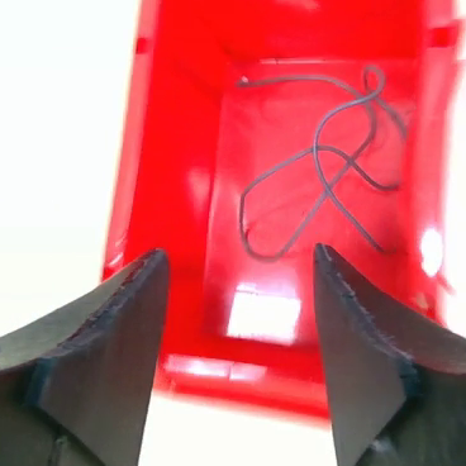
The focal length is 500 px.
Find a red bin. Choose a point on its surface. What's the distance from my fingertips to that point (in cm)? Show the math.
Where the fingertips would meet: at (239, 259), depth ≈ 14.9 cm
Red bin: at (224, 27), depth ≈ 22.9 cm
Ahead = object depth - fingertip depth = 22.9 - 14.9 = 8.0 cm
Right of the fingertips ≈ -1.0 cm
Down from the fingertips ≈ -9.6 cm
Straight-line distance = √(ahead² + right² + down²) = √(8.0² + (-1.0)² + (-9.6)²) = 12.5 cm
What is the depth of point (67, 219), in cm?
28.7
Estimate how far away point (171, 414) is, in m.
0.25
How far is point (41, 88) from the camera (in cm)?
30.5
